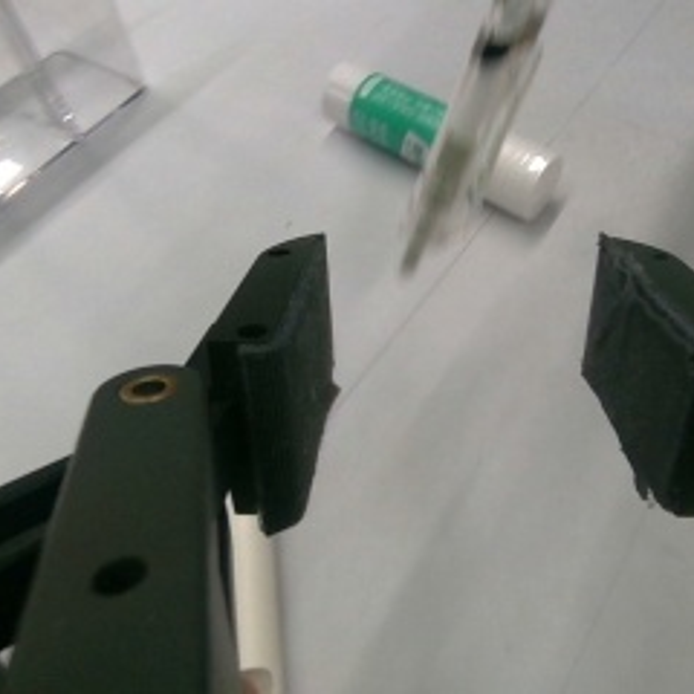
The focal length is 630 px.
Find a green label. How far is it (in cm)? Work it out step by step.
Location: (394, 117)
Endpoints: (379, 147), (409, 87)
Apparent size = sqrt((409 - 379)^2 + (147 - 87)^2) = 67 px
True size: about 2.4 cm
Depth = focal length * true size / apparent size = 630 * 2.4 / 67 = 22.6 cm
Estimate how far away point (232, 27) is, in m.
0.300
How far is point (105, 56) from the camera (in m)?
0.251
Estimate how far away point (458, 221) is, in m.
0.227
